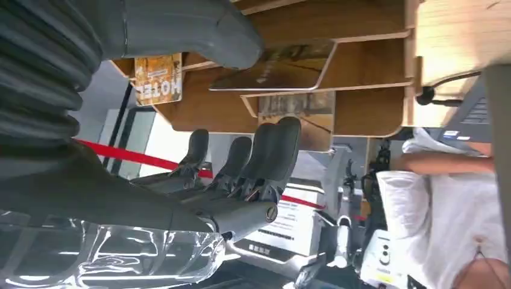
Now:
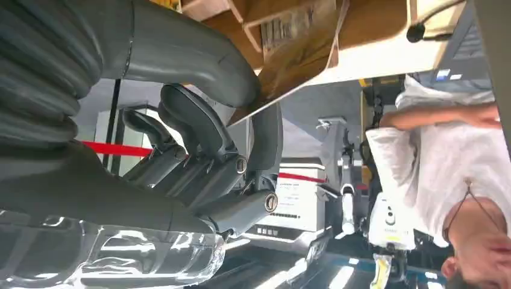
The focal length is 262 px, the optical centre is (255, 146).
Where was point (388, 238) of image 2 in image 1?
[381, 278]
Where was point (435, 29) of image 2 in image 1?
[446, 94]
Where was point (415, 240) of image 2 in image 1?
[408, 284]
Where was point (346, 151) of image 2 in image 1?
[348, 182]
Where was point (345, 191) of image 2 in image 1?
[342, 223]
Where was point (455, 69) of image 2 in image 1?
[463, 132]
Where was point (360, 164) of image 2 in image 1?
[360, 193]
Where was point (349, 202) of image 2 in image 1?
[345, 234]
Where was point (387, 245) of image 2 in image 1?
[378, 285]
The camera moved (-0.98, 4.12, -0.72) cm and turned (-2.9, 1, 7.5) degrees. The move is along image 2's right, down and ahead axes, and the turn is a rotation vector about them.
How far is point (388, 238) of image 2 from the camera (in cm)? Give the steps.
Match in image 1: (381, 278)
Lens distortion: small
Corrected for the turn = (381, 278) rotated by (2.9, -1, -7.5) degrees = (387, 244)
Disparity in y = 244 - 238 = 6 px, too small to triangulate
Depth by eye ≈ 174.6 cm
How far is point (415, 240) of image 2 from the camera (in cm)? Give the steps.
Match in image 1: (408, 284)
Lens distortion: small
Corrected for the turn = (408, 284) rotated by (2.9, -1, -7.5) degrees = (414, 246)
Disparity in y = 246 - 240 = 6 px, too small to triangulate
Depth by eye ≈ 170.5 cm
